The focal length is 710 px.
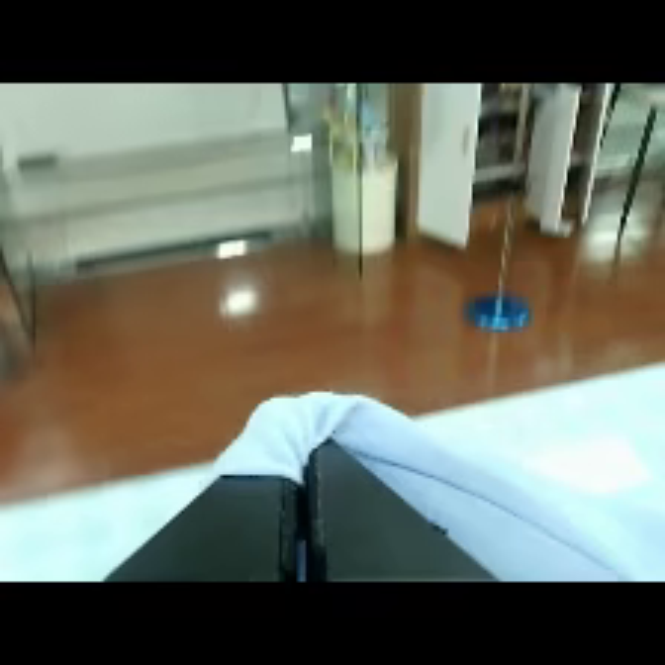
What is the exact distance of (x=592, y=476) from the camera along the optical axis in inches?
38.47

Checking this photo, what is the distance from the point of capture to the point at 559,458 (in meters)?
1.010

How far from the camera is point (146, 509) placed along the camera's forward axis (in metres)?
0.965

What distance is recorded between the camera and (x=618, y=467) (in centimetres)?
98.9

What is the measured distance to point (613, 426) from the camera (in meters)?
1.058

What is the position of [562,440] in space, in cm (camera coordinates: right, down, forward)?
(36.8, 14.1, 103.9)

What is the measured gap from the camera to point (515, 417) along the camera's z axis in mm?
1087

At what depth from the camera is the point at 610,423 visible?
1.065 m

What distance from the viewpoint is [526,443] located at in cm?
103.6

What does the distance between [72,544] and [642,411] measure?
0.842 meters

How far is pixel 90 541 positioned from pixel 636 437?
0.777 metres

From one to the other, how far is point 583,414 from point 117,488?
27.46 inches

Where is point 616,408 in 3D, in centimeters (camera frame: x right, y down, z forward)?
(46.9, 9.8, 109.3)

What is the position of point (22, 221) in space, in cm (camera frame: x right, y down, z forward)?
(-82.3, -35.2, 203.9)

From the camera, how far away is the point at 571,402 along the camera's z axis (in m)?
1.107
